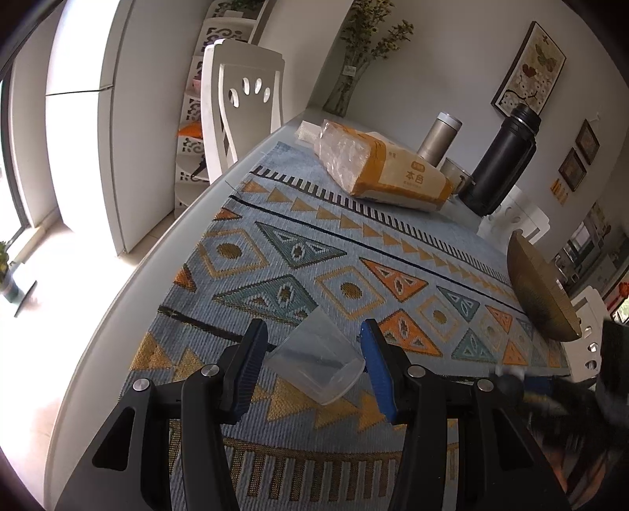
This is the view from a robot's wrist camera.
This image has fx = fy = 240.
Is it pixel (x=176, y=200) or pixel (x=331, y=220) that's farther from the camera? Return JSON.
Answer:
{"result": "pixel (x=176, y=200)"}
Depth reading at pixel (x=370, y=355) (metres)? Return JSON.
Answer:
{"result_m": 0.100}
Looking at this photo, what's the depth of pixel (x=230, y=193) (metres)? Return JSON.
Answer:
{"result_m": 0.217}
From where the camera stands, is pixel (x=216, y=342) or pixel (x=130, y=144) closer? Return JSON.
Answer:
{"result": "pixel (x=216, y=342)"}
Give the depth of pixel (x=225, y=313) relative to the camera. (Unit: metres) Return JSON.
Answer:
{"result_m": 0.137}
